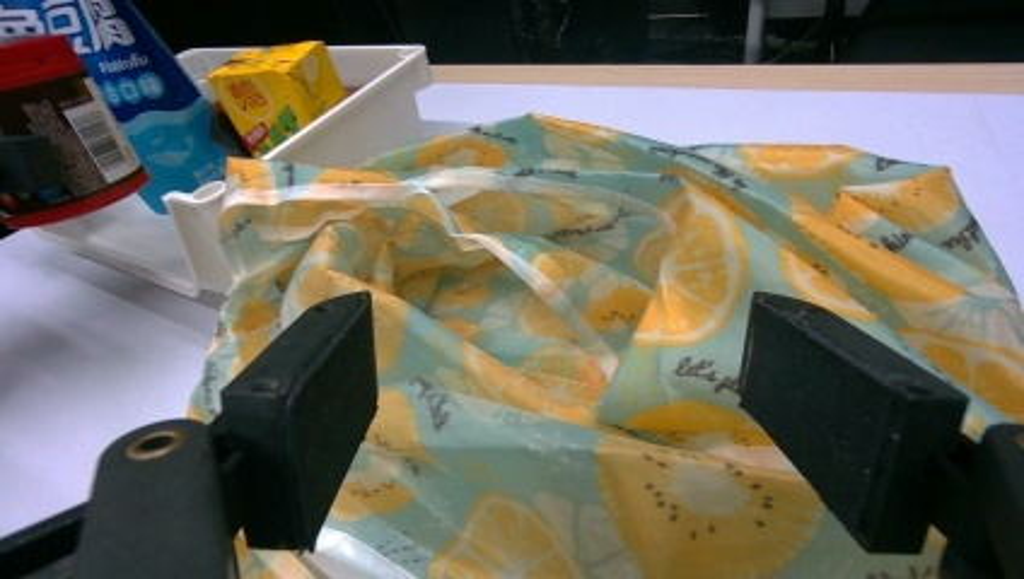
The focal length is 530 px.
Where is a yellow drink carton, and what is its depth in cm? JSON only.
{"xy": [271, 83], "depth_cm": 30.1}
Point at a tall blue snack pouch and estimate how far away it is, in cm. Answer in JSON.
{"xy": [119, 73], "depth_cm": 34.6}
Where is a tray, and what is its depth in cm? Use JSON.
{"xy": [363, 97], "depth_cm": 32.2}
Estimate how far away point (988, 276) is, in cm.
13.3
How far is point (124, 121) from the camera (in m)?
0.37
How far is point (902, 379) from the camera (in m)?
0.07
